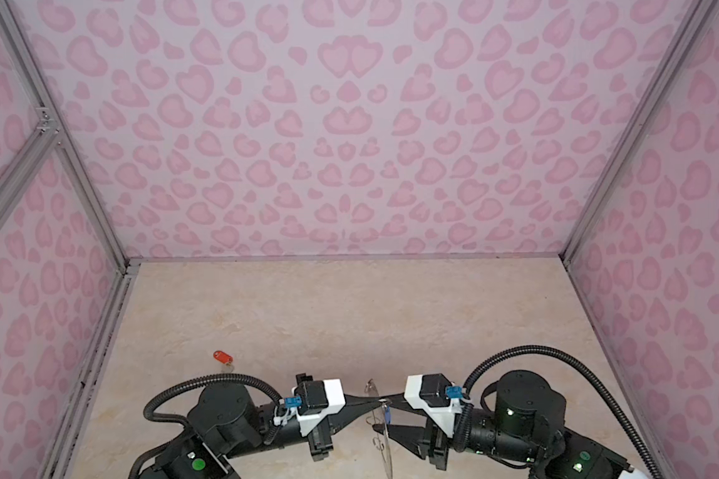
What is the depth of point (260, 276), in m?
1.203
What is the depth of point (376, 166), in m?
1.056
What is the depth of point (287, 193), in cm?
111.6
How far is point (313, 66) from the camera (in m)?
0.897
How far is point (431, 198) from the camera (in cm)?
112.2
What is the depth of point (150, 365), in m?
1.040
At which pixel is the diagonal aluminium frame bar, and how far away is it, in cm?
(43, 137), 90.0 cm
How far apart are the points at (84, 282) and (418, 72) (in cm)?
87.1
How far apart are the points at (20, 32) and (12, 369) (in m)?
0.596
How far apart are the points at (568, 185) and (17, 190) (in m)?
1.142
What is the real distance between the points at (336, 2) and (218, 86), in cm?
27.1
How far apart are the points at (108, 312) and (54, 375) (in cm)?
22.4
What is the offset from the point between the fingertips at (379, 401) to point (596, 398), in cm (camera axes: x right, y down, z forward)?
23.1, -2.1, -8.3
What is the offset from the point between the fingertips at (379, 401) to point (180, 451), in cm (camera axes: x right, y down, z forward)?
-24.4, 5.0, -4.3
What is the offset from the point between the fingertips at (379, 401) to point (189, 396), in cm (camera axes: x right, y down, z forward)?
-20.3, -3.7, -14.9
